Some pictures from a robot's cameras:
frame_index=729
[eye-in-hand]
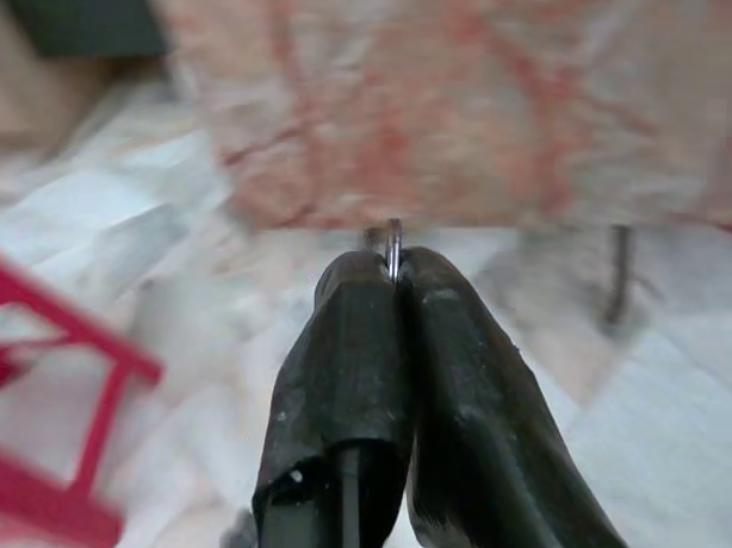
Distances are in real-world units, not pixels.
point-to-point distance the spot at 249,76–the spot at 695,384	86.5 centimetres.
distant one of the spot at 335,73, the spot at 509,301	The spot at 509,301.
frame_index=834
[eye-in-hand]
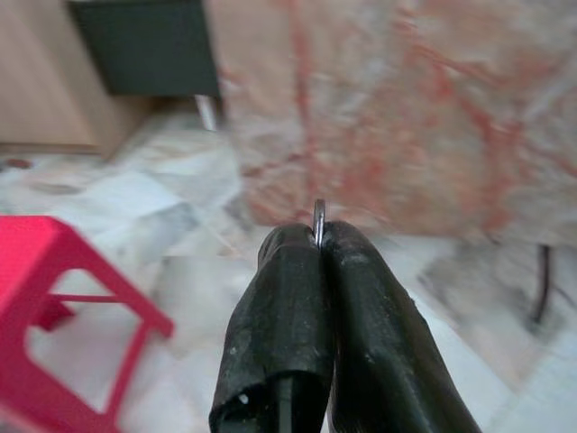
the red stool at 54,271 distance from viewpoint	58.1 centimetres.
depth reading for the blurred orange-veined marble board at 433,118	58.4 centimetres.
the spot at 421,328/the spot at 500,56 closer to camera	The spot at 421,328.
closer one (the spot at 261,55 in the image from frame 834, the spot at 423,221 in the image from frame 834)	The spot at 261,55 in the image from frame 834.
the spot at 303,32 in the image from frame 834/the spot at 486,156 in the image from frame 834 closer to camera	The spot at 303,32 in the image from frame 834.
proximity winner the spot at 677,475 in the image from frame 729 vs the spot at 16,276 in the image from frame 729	The spot at 16,276 in the image from frame 729.
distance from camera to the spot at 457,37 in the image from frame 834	50.2 centimetres.
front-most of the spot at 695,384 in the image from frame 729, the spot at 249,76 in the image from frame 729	The spot at 249,76 in the image from frame 729.
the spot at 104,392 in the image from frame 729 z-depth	78.4 centimetres.
